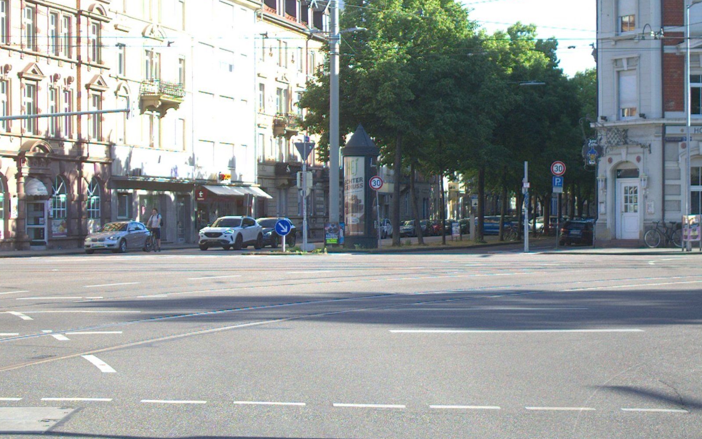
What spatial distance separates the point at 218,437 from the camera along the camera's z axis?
30.7 ft

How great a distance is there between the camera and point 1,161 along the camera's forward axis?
6497 cm

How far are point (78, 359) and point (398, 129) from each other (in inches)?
2259

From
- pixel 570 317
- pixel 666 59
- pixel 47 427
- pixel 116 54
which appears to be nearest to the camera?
pixel 47 427

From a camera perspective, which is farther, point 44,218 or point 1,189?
point 44,218

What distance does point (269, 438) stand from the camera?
9416 mm

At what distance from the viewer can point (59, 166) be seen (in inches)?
2730

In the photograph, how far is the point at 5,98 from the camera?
216 feet

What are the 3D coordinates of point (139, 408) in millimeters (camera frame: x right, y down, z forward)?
(-1503, 1331, 10625)

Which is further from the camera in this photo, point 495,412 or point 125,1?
point 125,1

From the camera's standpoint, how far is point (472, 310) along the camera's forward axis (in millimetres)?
19969

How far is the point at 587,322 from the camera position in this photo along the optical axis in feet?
60.9

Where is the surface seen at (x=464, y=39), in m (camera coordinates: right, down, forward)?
(5.33, -8.39, 70.49)

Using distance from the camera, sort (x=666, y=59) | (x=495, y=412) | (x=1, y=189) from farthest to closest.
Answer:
(x=1, y=189) → (x=666, y=59) → (x=495, y=412)

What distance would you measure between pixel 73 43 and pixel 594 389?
204 ft

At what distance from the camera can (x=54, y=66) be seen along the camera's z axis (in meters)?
69.5

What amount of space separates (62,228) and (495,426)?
61.3 m

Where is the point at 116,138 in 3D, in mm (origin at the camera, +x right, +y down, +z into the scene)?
(-11809, -4044, 75520)

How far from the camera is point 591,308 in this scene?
68.2 feet

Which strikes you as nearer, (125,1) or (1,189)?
(1,189)

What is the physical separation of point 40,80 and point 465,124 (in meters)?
19.6

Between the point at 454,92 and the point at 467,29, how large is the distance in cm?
334

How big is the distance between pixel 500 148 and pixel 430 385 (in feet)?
223
